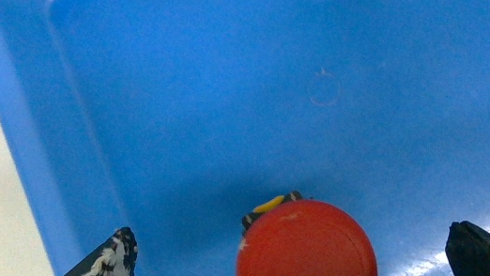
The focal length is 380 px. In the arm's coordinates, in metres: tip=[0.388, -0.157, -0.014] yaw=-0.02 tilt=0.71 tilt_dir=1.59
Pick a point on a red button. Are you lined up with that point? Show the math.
Red button: pixel (307, 273)
Where the gripper would land if lowered vertically: (294, 237)
Error right in the image ~ 0.003 m
Error up in the image ~ -0.009 m
Image right, in the arm's axes = (cos(yaw), sin(yaw)) = (cos(-0.02), sin(-0.02)) = (1.000, -0.020)
Image up, in the arm's axes = (-sin(yaw), cos(yaw)) = (0.020, 1.000)
Move = error right * image right + error up * image up = 0.003 * (1.000, -0.020) + (-0.009) * (0.020, 1.000) = (0.003, -0.009) m
New position = tip + move = (0.388, -0.157) + (0.003, -0.009) = (0.391, -0.166) m
Distance to move = sqrt(0.003**2 + (-0.009)**2) = 0.009 m
Lined up (within 0.02 m)? 0.009 < 0.02, so yes
